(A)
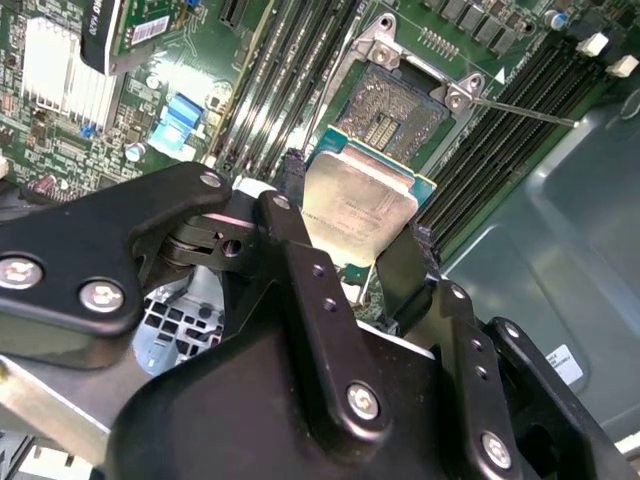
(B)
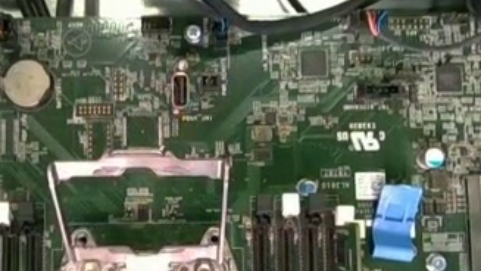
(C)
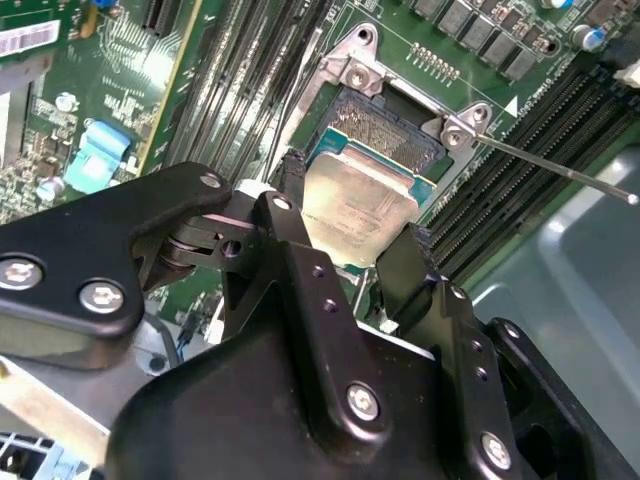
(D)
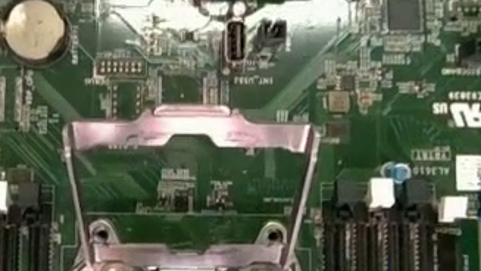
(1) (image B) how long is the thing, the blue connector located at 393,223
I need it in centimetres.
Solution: 3.1 cm
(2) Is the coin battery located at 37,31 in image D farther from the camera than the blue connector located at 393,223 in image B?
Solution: no
